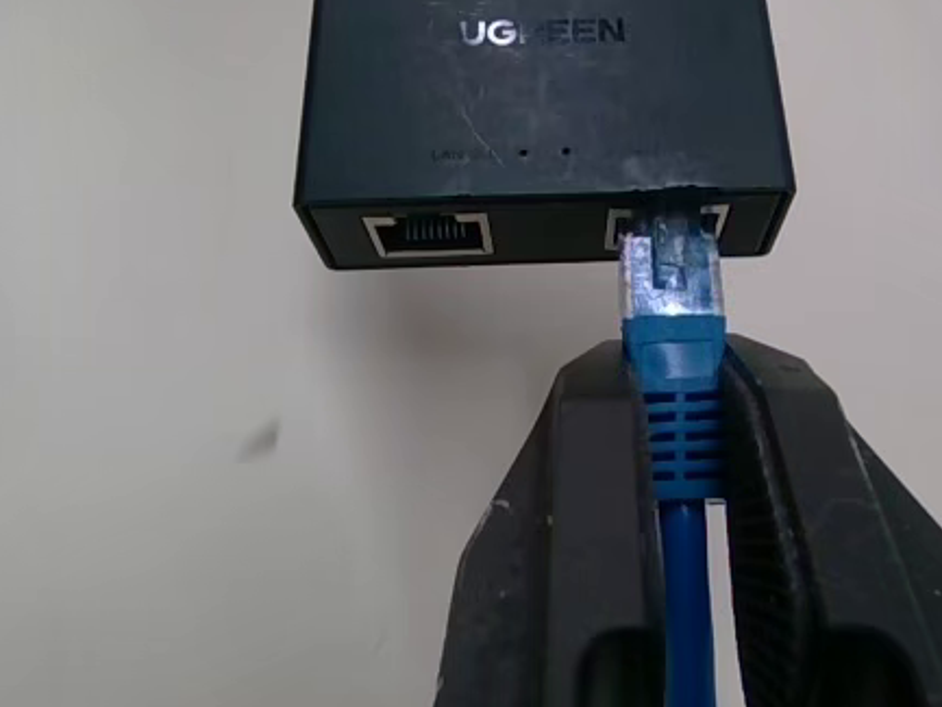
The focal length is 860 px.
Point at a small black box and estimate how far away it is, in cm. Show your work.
Pixel: (540, 70)
Edges: (308, 85), (776, 72)
Apparent size = sqrt((776 - 308)^2 + (85 - 72)^2) = 468 px
Actual size: about 5.5 cm
Distance = focal length * actual size / apparent size = 860 * 5.5 / 468 = 10.1 cm
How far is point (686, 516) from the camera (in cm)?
8.9
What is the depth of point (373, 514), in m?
0.131
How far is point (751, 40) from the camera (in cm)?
10.5
